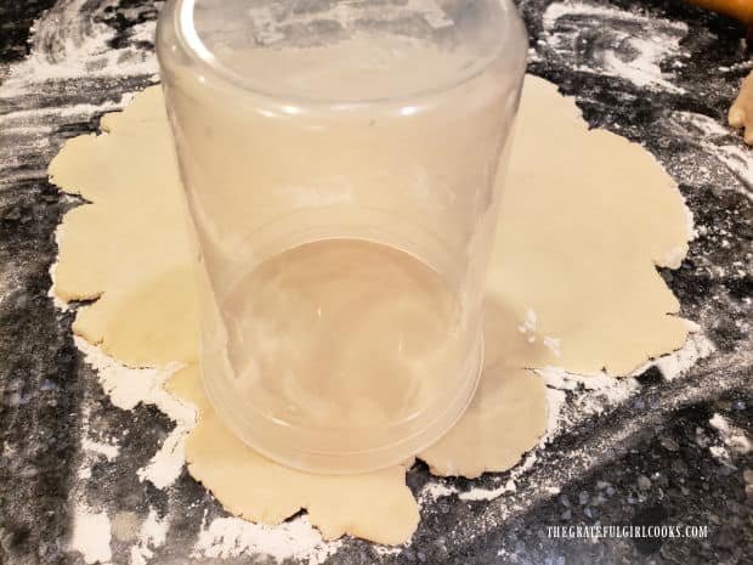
the dough scrap located at [531, 295] width estimate - 26 centimetres
